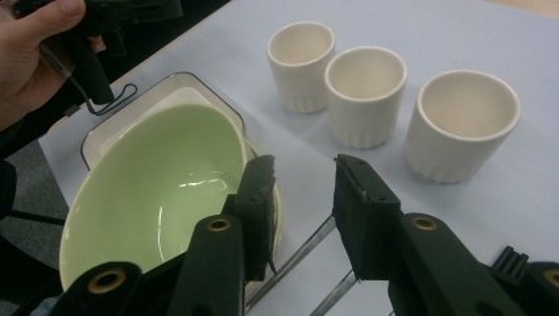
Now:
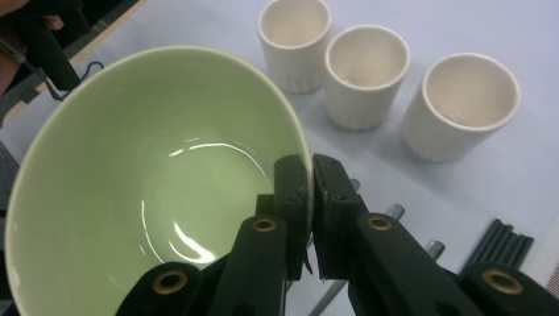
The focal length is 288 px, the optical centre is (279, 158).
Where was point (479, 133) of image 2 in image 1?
[479, 144]
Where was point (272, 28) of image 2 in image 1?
[280, 50]
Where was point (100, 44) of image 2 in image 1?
[138, 70]
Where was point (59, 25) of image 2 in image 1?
[102, 48]
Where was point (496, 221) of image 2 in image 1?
[507, 249]
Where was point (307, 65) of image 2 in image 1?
[311, 83]
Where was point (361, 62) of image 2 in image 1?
[364, 83]
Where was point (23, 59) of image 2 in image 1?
[69, 75]
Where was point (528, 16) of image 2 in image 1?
[540, 47]
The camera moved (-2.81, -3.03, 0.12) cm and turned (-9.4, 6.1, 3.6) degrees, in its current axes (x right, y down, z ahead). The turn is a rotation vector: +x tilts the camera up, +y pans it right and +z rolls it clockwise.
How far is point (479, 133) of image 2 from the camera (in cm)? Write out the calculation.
Same point in image 1: (479, 144)
Lens distortion: small
Corrected for the turn = (479, 144) rotated by (9.4, -6.1, -3.6) degrees = (438, 87)
Parallax in y = 87 − 133 = -46 px
Pixels from centre = 87 − 158 = -71 px
Depth = (focal length × move down − pixels from centre × move ahead) / parallax = (288 × (-3.03) − (-71) × 0.12) / (-46) = (-872.64 − (-8.52)) / (-46) = -864.12 / (-46) = 18.8 cm
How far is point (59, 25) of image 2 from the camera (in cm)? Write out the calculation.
Same point in image 1: (102, 48)
Lens distortion: small
Corrected for the turn = (102, 48) rotated by (9.4, -6.1, -3.6) degrees = (29, -8)
Parallax in y = -8 − 25 = -33 px
Pixels from centre = -8 − 158 = -166 px
Depth = (focal length × move down − pixels from centre × move ahead) / parallax = (288 × (-3.03) − (-166) × 0.12) / (-33) = (-872.64 − (-19.92)) / (-33) = -852.72 / (-33) = 25.8 cm
